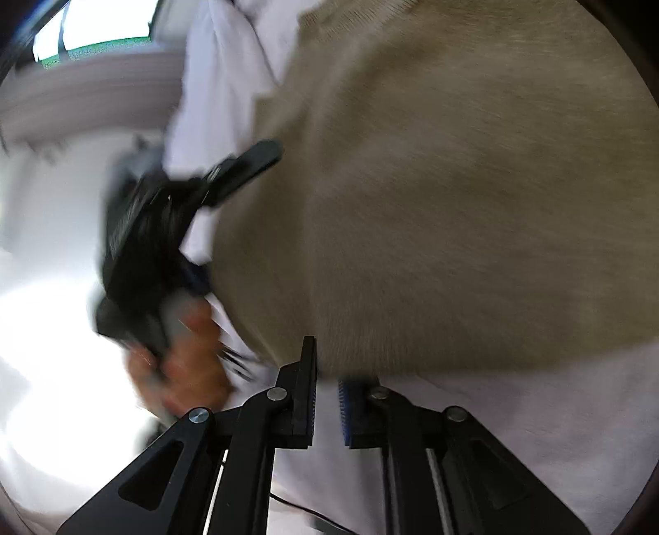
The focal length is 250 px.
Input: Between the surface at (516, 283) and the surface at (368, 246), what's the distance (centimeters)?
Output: 6.8 centimeters
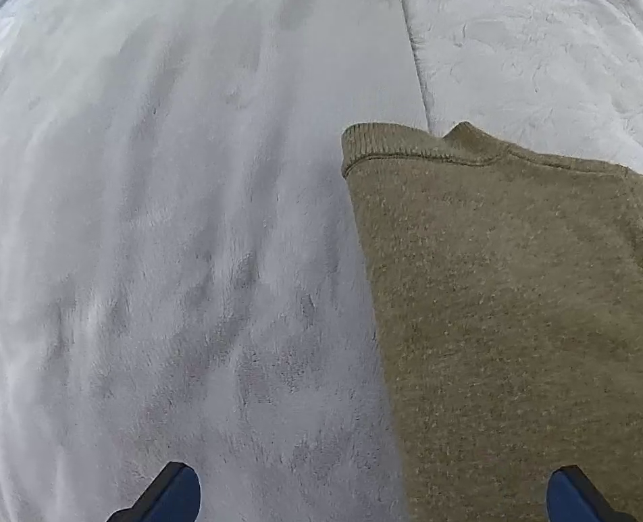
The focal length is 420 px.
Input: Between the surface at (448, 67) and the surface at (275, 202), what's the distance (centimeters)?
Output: 19.8 centimeters
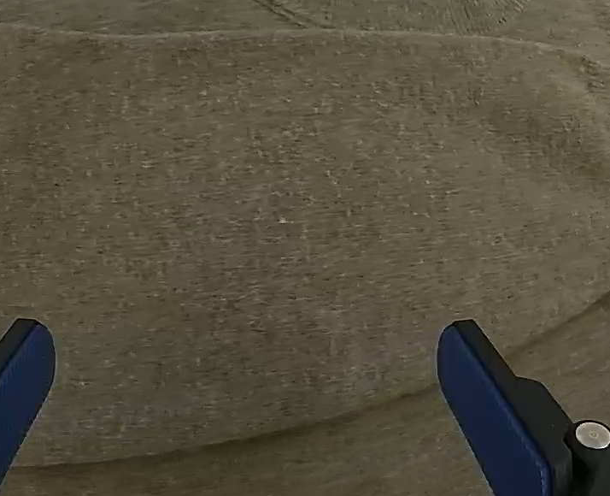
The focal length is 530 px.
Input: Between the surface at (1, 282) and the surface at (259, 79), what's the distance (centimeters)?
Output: 11.3 centimeters
